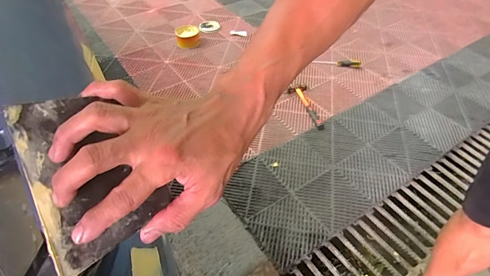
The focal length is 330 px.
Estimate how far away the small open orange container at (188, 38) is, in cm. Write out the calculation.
Edge pixels: (175, 35), (199, 35)
Actual size ~ 13.1 cm
Size in pixels = 199 - 175 = 24 px
Depth = focal length * actual size / size in pixels = 330 * 13.1 / 24 = 180.1 cm
